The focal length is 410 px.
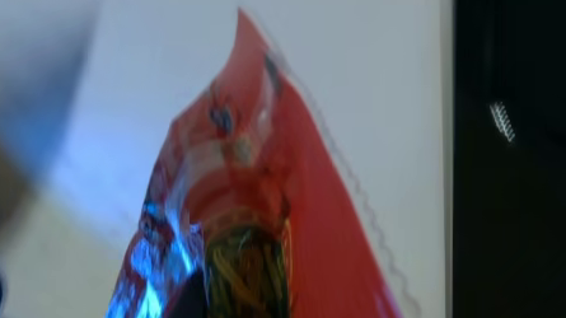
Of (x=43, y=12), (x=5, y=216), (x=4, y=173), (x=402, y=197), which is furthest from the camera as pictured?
(x=402, y=197)

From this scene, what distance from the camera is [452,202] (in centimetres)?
32.7

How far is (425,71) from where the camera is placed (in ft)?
0.763

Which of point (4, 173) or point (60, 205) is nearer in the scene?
point (4, 173)

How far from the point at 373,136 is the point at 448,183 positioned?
0.089 meters

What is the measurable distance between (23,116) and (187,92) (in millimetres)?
84

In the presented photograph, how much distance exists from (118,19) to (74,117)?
6.1 centimetres

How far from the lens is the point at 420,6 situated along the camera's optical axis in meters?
0.206

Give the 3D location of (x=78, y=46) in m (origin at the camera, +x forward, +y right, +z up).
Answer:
(0.181, -0.094, 0.052)

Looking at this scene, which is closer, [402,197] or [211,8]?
[211,8]

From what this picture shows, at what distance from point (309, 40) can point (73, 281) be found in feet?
0.809

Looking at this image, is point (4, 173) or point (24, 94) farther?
point (4, 173)

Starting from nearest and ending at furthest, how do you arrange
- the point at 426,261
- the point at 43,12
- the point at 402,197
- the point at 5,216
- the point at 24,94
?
1. the point at 43,12
2. the point at 24,94
3. the point at 5,216
4. the point at 402,197
5. the point at 426,261

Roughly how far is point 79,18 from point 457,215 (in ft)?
0.993

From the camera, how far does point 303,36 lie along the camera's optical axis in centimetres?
20.1

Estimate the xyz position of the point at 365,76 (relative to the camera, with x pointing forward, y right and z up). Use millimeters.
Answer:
(225, 44, 44)

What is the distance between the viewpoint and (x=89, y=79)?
19.3 centimetres

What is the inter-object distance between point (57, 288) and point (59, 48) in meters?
0.202

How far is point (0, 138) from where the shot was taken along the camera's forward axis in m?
0.203

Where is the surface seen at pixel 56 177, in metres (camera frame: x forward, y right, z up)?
(0.229, -0.132, -0.011)

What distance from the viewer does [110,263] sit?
0.292 m

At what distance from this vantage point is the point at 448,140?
0.279 m

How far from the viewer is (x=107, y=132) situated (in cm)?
21.5
